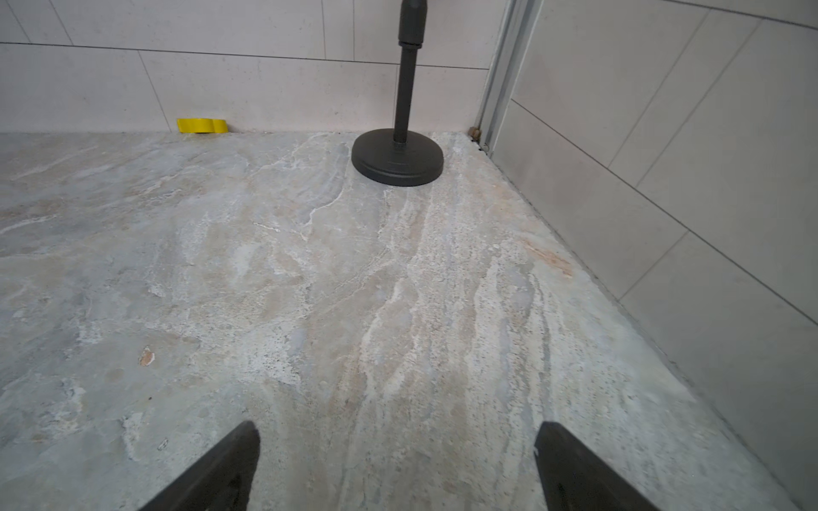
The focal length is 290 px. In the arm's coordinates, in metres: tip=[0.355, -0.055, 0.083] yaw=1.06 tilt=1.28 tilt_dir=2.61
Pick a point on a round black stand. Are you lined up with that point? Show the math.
Round black stand: pixel (398, 156)
Spot straight below the gripper: (388, 487)
Gap right in the image ≈ -0.001 m
Gap up in the image ≈ 0.304 m
Image right, in the arm's axes = (cos(yaw), sin(yaw)) = (cos(1.06), sin(1.06)) = (0.489, 0.872)
Image up, in the arm's axes = (-sin(yaw), cos(yaw)) = (-0.872, 0.489)
Move = gap right × image right + gap up × image up = -0.001 × (0.489, 0.872) + 0.304 × (-0.872, 0.489) = (-0.266, 0.148) m
New position = tip + move = (0.355, -0.055) + (-0.266, 0.148) = (0.089, 0.093) m
Length of the move = √((-0.266)² + 0.148²) = 0.304 m
Lined up (within 0.02 m)? 0.304 ≥ 0.02, so no
